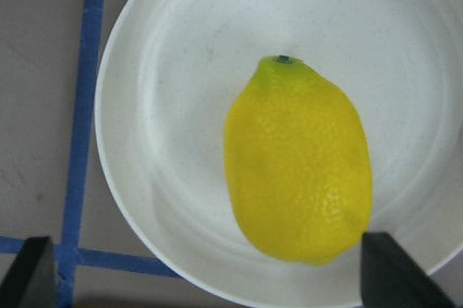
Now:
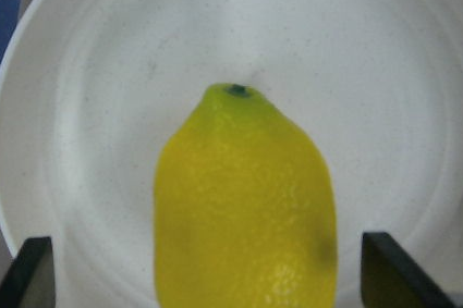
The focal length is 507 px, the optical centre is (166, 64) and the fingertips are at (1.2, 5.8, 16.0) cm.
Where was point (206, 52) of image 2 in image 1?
[251, 36]
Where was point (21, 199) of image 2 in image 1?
[119, 163]
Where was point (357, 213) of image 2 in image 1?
[380, 152]
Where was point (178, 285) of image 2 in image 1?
[256, 204]
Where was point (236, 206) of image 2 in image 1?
[295, 139]
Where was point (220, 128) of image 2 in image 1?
[275, 86]
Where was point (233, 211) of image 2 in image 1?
[293, 142]
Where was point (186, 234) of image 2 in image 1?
[261, 163]
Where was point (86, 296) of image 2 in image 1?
[173, 237]
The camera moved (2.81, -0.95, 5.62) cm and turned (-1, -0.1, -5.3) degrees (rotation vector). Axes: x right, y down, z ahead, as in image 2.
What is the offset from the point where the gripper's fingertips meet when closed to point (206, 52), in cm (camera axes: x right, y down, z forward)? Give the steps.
In image 1: (251, 36)
Lens distortion: small
With the camera's turn undone = (251, 36) rotated by (1, 0.1, 5.3) degrees = (255, 35)
Disparity in x = 255 - 206 = 49 px
Pixels from centre = 255 - 166 = 89 px
Depth = (focal length * move right - pixels from centre * move ahead) / disparity = (507 * 2.81 - 89 * 5.62) / 49 = (1424.67 - 500.18) / 49 = 924.49 / 49 = 18.9 cm
Right of the camera = (x - centre x) * depth / focal length = (206 - 166) * 18.9 / 507 = 1.5 cm
Down from the camera = (y - centre y) * depth / focal length = (52 - 64) * 18.9 / 507 = -0.4 cm
Offset = (right, down, depth) - fingertips = (1.5, -0.4, 18.9) - (1.2, 5.8, 16.0) = (0.3, -6.2, 2.9) cm
If I closed now, would that point be between the fingertips? no
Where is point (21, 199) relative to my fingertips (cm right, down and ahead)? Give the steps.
In image 1: (119, 163)
Lens distortion: small
With the camera's turn undone = (119, 163) rotated by (1, 0.1, 5.3) degrees = (112, 149)
Disparity in x = 112 - 21 = 91 px
Pixels from centre = 112 - 166 = -54 px
Depth = (focal length * move right - pixels from centre * move ahead) / disparity = (507 * 2.81 - (-54) * 5.62) / 91 = (1424.67 - (-303.48)) / 91 = 1728.15 / 91 = 19.0 cm
Right of the camera = (x - centre x) * depth / focal length = (21 - 166) * 19.0 / 507 = -5.4 cm
Down from the camera = (y - centre y) * depth / focal length = (199 - 64) * 19.0 / 507 = 5.1 cm
Offset = (right, down, depth) - fingertips = (-5.4, 5.1, 19.0) - (1.2, 5.8, 16.0) = (-6.6, -0.7, 3.0) cm
If I closed now, would that point be between the fingertips? no
